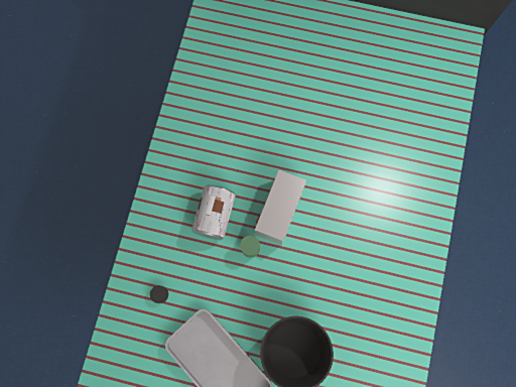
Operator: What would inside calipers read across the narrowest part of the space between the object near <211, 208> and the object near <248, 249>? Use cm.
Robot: 4.1
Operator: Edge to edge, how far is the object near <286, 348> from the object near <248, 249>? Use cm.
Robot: 14.9
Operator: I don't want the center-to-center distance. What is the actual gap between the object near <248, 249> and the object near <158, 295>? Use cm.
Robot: 18.7
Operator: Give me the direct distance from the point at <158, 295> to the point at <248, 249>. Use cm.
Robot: 22.6
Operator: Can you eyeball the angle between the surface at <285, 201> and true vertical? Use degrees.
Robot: 90
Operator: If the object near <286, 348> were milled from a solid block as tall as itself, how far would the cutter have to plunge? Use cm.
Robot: 8.9
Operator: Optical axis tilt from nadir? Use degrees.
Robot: 13
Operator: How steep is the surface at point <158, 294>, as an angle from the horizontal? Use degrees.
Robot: 0
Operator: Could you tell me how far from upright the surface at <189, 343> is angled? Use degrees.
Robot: 90
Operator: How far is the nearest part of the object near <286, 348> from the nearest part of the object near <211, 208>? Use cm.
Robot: 21.6
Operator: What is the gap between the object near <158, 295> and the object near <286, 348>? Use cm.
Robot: 23.4
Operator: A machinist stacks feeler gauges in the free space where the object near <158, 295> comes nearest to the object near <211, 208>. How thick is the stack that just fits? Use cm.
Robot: 13.6
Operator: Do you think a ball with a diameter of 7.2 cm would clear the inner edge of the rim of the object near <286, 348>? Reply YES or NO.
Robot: YES
